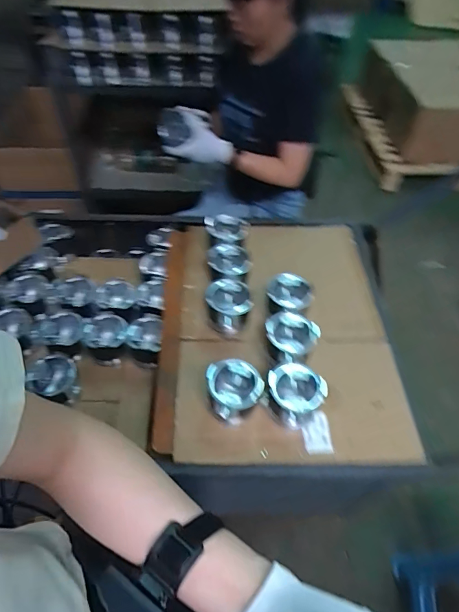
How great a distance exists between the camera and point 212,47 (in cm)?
132.1

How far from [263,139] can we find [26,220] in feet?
2.53

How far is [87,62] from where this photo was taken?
4.322 feet

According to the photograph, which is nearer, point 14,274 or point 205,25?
point 14,274

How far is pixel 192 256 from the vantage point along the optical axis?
1095 millimetres

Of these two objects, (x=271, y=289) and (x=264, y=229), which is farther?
(x=264, y=229)

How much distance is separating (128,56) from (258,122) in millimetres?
530

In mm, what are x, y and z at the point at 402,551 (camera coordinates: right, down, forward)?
(530, 752, 1223)

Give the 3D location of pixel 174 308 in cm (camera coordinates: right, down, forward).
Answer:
(-13.7, 0.6, 100.1)

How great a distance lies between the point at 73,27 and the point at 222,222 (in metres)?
0.83

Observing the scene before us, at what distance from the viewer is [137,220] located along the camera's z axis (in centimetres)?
120.3

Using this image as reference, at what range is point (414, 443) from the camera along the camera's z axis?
77.4 cm

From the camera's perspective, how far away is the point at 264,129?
1.28 meters

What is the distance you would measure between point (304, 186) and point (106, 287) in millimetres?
783

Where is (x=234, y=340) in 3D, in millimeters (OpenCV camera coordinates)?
(12, 79, 909)

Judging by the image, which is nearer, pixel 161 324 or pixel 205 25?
pixel 161 324

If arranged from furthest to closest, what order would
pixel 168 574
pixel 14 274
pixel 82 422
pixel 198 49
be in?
pixel 198 49 → pixel 14 274 → pixel 82 422 → pixel 168 574

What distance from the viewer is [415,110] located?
2.34 metres

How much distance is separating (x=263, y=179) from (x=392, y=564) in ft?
4.06

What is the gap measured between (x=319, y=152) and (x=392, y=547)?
1.27 m

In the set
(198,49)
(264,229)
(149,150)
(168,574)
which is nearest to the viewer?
(168,574)

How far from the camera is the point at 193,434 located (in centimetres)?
78.9

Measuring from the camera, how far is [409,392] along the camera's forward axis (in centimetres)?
149.9
